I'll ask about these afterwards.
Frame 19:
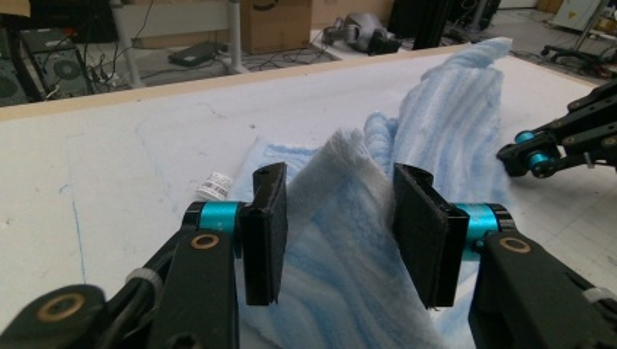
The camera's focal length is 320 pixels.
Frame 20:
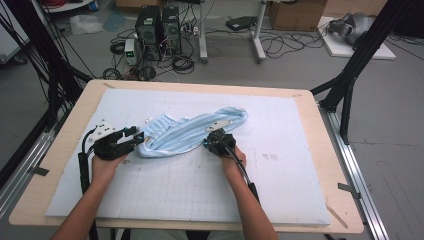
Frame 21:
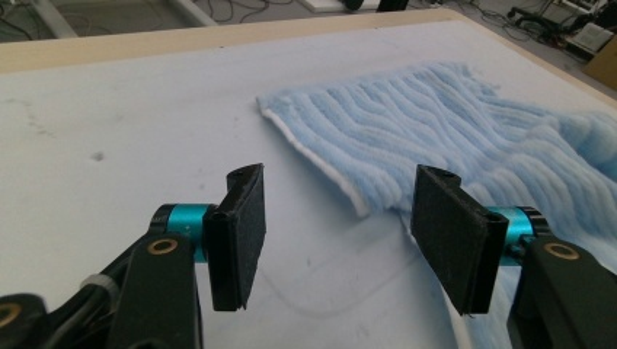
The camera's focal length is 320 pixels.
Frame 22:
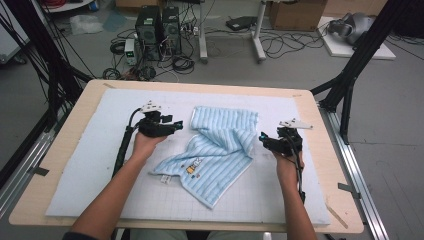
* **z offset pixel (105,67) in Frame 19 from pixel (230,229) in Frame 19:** 1661 millimeters
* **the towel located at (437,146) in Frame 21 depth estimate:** 236 millimeters
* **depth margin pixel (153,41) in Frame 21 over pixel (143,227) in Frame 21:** 110 millimeters
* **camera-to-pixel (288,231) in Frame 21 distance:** 167 millimeters
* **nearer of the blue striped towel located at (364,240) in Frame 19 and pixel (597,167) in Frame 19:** the blue striped towel located at (364,240) in Frame 19
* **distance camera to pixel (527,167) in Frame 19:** 252 millimeters
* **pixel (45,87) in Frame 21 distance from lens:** 198 millimeters
